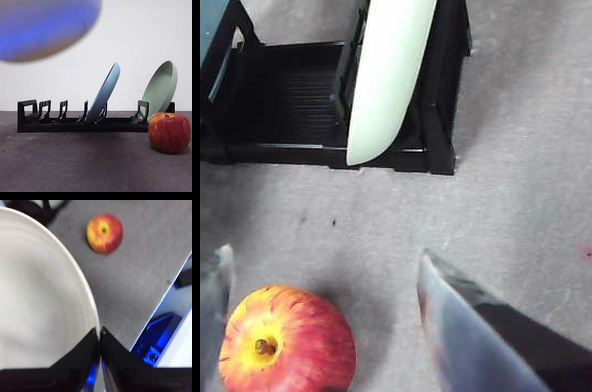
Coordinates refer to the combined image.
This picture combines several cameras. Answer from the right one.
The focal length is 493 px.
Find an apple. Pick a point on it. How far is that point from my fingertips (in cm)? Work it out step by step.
Where the fingertips would meet: at (325, 264), depth ≈ 13.4 cm
Apple: at (287, 352), depth ≈ 24.8 cm
Ahead = object depth - fingertip depth = 24.8 - 13.4 = 11.4 cm
Right of the fingertips ≈ -1.9 cm
Down from the fingertips ≈ 6.6 cm
Distance = sqrt(ahead^2 + right^2 + down^2) = sqrt(11.4^2 + (-1.9)^2 + 6.6^2) = 13.3 cm
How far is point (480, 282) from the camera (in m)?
0.297
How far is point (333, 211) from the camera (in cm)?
35.6
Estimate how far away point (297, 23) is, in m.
0.474
